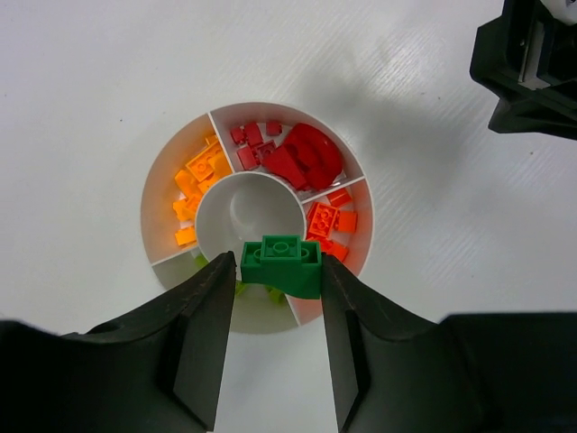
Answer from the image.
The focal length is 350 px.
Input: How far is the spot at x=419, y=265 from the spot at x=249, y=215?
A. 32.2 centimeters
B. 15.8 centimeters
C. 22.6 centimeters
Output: B.
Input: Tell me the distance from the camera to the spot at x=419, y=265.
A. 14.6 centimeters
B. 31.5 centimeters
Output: B.
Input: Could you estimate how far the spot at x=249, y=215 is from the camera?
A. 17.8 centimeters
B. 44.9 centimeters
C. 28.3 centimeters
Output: C.
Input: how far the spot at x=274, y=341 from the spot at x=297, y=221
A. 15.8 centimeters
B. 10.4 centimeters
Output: A.
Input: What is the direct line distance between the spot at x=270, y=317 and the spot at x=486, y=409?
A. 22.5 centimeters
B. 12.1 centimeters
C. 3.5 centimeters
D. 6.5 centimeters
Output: A.
